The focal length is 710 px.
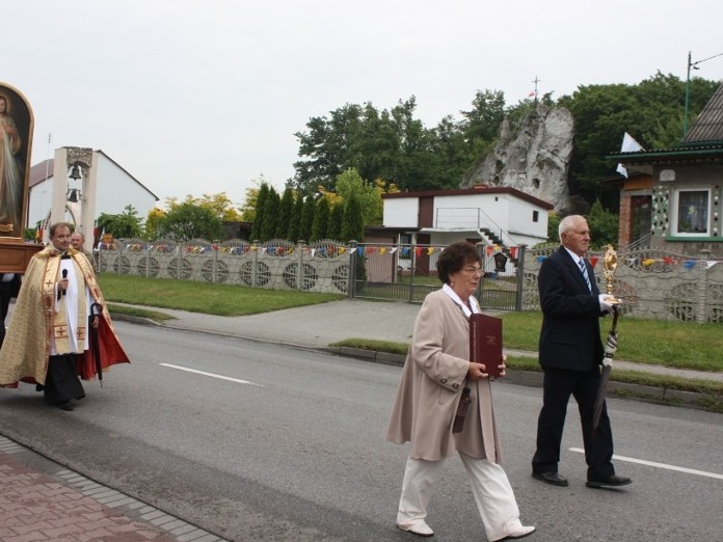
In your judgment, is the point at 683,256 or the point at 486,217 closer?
the point at 683,256

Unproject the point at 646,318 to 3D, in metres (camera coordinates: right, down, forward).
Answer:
(6.86, 1.14, 16.93)

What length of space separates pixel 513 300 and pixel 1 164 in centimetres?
1285

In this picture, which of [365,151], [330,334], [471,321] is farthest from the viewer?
[365,151]

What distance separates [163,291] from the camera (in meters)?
24.1

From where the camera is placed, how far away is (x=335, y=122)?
79.0 m

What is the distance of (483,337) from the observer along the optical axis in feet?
13.5

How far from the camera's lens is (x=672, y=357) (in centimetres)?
1182

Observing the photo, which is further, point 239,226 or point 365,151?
point 365,151

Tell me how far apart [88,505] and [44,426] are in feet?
7.99

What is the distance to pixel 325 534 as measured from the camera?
4349mm

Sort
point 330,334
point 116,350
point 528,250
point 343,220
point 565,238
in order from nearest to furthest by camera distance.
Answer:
point 565,238 < point 116,350 < point 330,334 < point 528,250 < point 343,220

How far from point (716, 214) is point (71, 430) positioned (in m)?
18.8

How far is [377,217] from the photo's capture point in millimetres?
58310

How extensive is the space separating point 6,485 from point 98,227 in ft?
131

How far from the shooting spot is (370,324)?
17407mm

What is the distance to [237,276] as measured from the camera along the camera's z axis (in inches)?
1067

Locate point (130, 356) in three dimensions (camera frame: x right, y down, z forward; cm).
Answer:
(-360, 133, 1112)

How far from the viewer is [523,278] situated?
18930 millimetres

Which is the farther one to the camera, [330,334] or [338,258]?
[338,258]

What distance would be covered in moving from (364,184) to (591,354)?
60.8 m

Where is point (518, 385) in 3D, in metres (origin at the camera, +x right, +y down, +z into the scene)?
(2.34, 1.71, 10.51)

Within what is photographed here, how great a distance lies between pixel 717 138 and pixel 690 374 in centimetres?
1563
